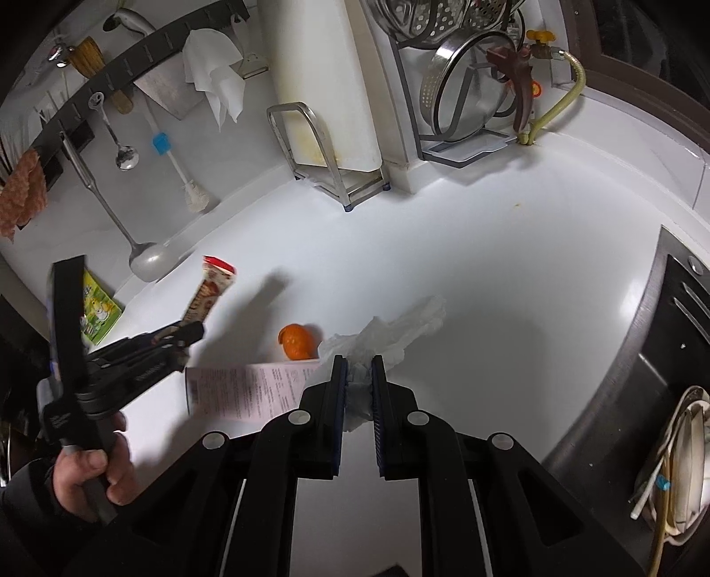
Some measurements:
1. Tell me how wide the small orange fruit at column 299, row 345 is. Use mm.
~29 millimeters.
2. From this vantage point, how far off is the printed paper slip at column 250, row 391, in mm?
~223 millimeters.
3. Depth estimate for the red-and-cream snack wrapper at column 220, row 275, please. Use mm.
~236 millimeters.
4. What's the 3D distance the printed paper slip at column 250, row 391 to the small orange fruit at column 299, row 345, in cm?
~6.4 centimeters.
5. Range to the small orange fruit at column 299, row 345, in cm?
~23.0 centimeters.
